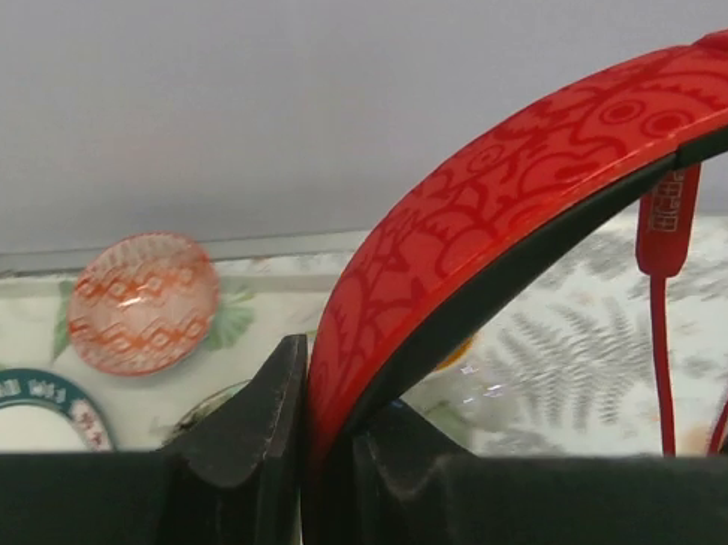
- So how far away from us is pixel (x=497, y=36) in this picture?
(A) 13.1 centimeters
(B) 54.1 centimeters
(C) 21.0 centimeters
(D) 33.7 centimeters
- (D) 33.7 centimeters
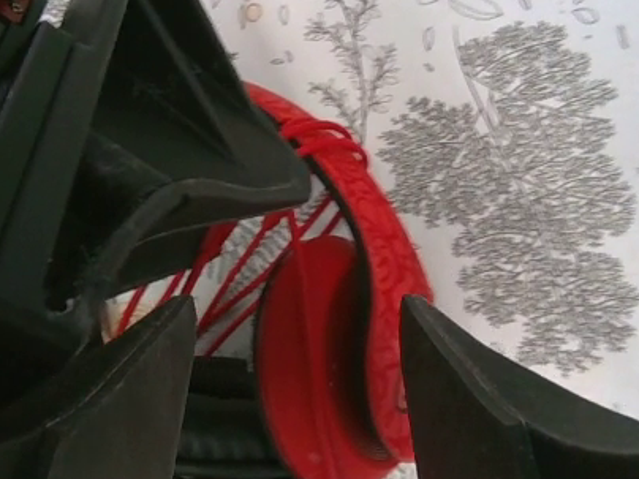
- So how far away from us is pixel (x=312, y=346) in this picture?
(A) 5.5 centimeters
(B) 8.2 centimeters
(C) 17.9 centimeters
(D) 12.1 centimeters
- (C) 17.9 centimeters
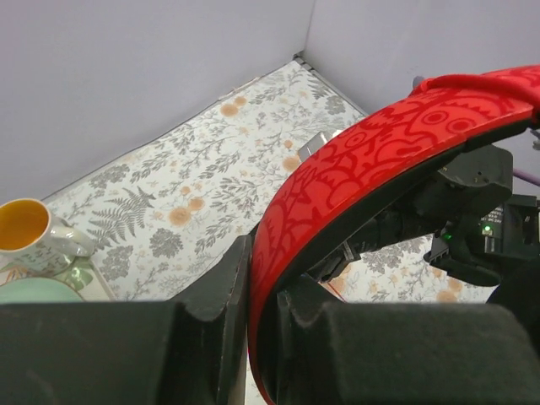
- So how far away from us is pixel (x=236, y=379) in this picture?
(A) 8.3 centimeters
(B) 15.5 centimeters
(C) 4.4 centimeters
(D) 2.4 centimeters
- (A) 8.3 centimeters
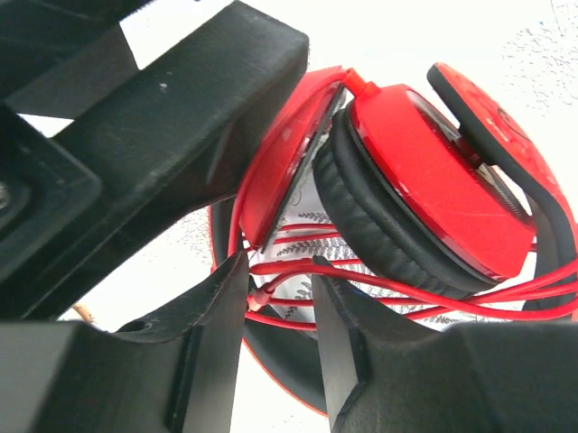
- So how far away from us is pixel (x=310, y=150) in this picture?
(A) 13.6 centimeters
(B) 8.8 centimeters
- (A) 13.6 centimeters
